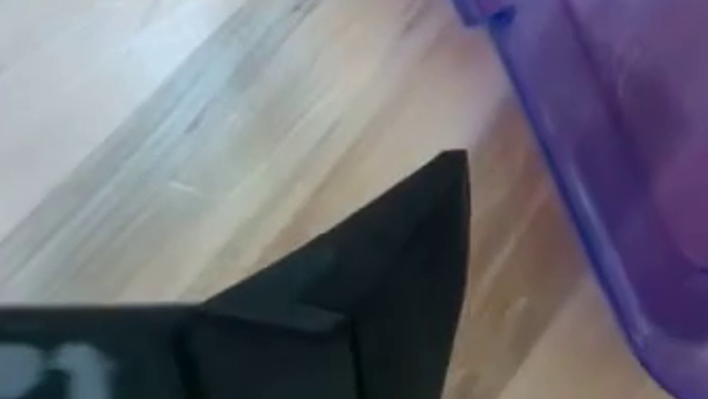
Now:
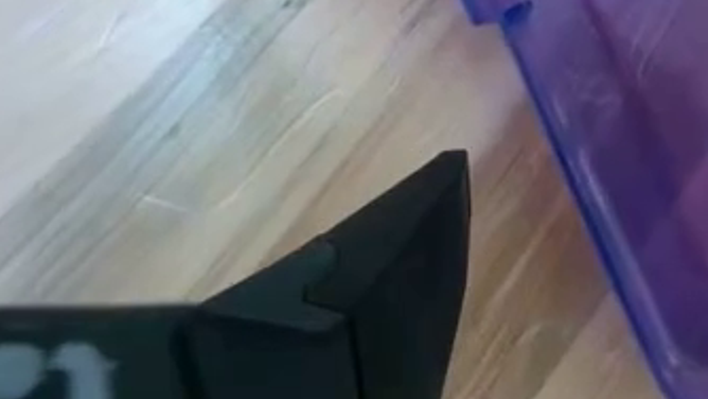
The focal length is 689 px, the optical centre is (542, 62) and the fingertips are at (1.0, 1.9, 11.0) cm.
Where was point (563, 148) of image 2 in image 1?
[548, 143]
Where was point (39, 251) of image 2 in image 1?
[73, 234]
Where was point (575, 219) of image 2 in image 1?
[558, 207]
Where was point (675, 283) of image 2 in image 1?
[647, 262]
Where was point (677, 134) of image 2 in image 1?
[652, 131]
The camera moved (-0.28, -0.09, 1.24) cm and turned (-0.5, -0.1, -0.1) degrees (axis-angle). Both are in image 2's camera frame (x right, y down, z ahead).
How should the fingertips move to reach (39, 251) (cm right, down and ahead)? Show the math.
Same point in image 1: (73, 234)
Lens distortion: small
With the camera's turn undone = (73, 234) rotated by (0.5, 0.1, 0.1) degrees = (75, 227)
Shift in x = 75 - 39 = 36 px
Pixels from centre = 75 - 542 = -467 px
Depth = (focal length · move right - pixels from centre · move ahead) / shift = (689 · (-0.28) - (-467) · 1.24) / 36 = (-192.92 - (-579.08)) / 36 = 386.16 / 36 = 10.7 cm
Right of the camera = (x - centre x) · depth / focal length = (39 - 542) · 10.7 / 689 = -7.8 cm
Down from the camera = (y - centre y) · depth / focal length = (251 - 62) · 10.7 / 689 = 2.9 cm
From the fingertips = (right, down, depth) - fingertips = (-7.8, 2.9, 10.7) - (1.0, 1.9, 11.0) = (-8.8, 1.0, -0.3) cm
Would the fingertips close on that exact spot? no
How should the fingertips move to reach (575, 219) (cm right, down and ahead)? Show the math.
Same point in image 1: (558, 207)
Lens distortion: small
With the camera's turn undone = (558, 207) rotated by (0.5, 0.1, 0.1) degrees = (559, 201)
Shift in y = 201 - 219 = -18 px
Pixels from centre = 201 - 62 = 139 px
Depth = (focal length · move down - pixels from centre · move ahead) / shift = (689 · (-0.09) - 139 · 1.24) / (-18) = (-62.01 - 172.36) / (-18) = -234.37 / (-18) = 13.0 cm
Right of the camera = (x - centre x) · depth / focal length = (575 - 542) · 13.0 / 689 = 0.6 cm
Down from the camera = (y - centre y) · depth / focal length = (219 - 62) · 13.0 / 689 = 3.0 cm
From the fingertips = (right, down, depth) - fingertips = (0.6, 3.0, 13.0) - (1.0, 1.9, 11.0) = (-0.4, 1.1, 2.0) cm
Would the fingertips close on that exact spot? no
